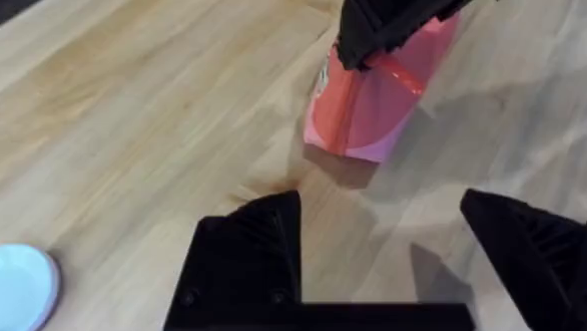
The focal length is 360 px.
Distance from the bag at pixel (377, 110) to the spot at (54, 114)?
32.0 cm

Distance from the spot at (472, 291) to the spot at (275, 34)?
33.3 cm

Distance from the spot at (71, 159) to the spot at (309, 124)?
22.7 cm

